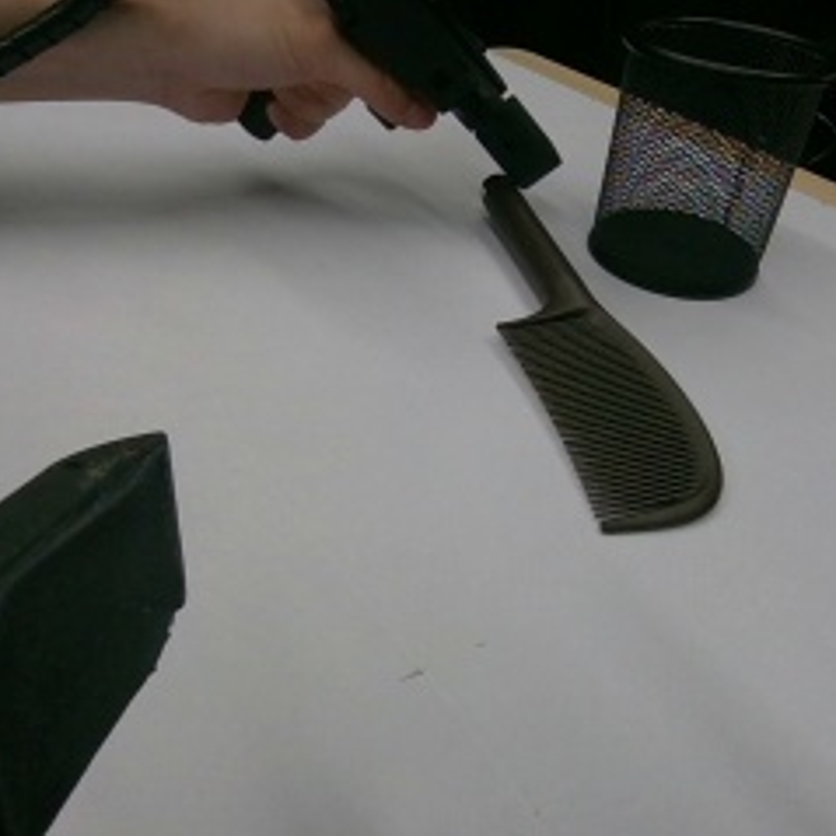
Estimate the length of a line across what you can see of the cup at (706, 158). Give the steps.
Real size ≈ 7.6 cm
Endpoints: (614, 140), (792, 176)
Size in pixels = √((792 − 614)² + (176 − 140)²) = 182 px
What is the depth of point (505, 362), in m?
0.290
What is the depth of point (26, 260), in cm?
31.4
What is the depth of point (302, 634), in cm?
19.1
